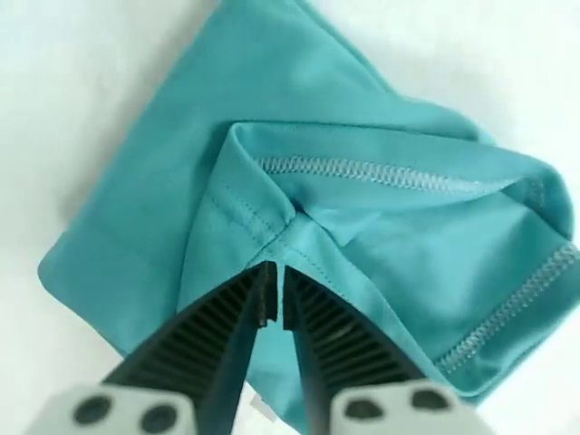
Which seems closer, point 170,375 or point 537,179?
point 170,375

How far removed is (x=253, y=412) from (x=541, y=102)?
18.7 cm

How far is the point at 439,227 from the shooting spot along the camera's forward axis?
6.31 inches

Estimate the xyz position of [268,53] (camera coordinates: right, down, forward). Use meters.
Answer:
(-0.011, -0.060, 0.151)

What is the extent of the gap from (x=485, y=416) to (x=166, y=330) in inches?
6.89

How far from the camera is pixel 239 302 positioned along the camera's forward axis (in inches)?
4.31

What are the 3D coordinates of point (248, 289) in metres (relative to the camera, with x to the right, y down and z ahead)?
(-0.014, 0.020, 0.116)

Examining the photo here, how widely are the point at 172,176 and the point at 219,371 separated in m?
0.09

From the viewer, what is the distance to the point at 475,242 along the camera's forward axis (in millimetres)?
160

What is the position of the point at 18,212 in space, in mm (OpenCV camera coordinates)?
(-118, -2, 172)

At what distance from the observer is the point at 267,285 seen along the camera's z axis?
0.12 meters

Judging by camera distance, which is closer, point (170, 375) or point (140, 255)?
point (170, 375)

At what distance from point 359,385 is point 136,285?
10.5cm

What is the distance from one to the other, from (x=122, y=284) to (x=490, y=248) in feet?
0.47

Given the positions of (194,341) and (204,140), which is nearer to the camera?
(194,341)

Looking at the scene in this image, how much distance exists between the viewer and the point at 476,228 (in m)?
0.16

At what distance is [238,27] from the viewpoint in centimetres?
15.1

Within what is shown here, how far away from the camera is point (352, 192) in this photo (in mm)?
145

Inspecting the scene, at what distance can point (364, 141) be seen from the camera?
14.4cm

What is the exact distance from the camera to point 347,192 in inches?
5.70

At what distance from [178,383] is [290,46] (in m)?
0.12
